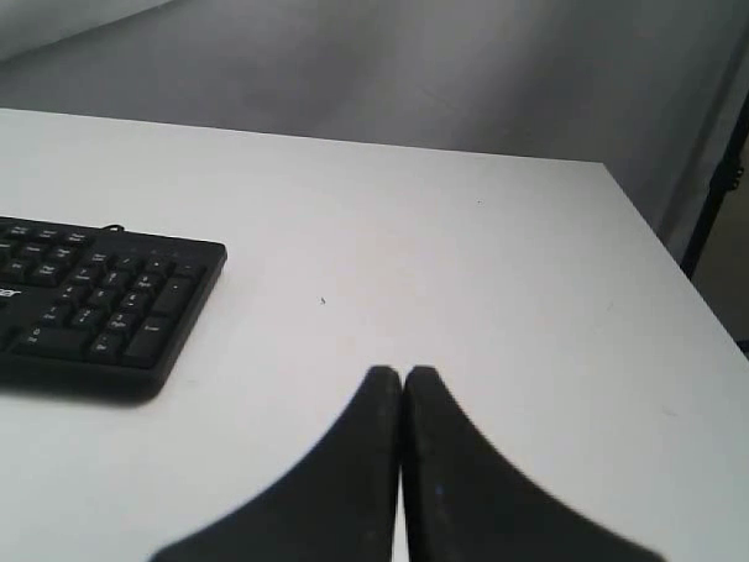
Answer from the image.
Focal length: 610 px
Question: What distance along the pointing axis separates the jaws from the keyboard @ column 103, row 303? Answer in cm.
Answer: About 23.1 centimeters

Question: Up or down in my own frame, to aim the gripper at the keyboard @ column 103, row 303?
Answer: Down

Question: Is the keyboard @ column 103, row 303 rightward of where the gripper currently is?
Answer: Nope

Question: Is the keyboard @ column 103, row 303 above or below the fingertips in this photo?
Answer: Above

